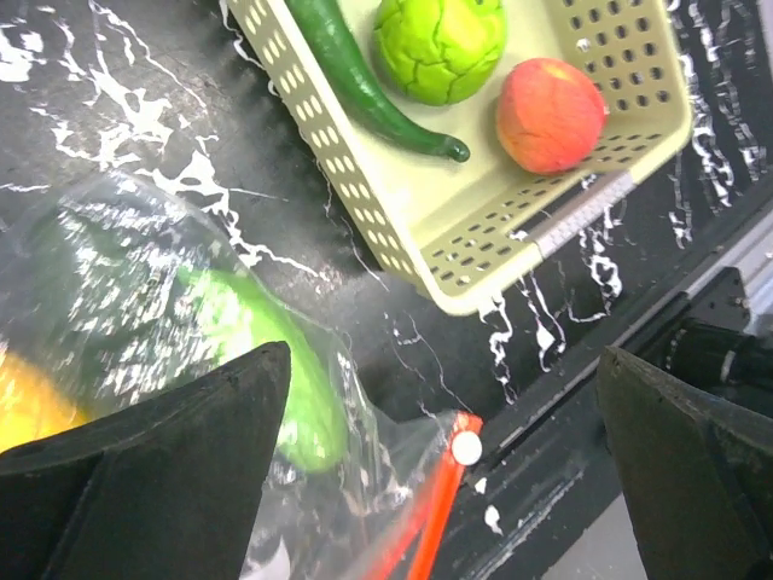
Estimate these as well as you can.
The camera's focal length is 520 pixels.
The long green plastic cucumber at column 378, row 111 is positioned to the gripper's left.
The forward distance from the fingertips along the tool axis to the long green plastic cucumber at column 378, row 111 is 173 mm.
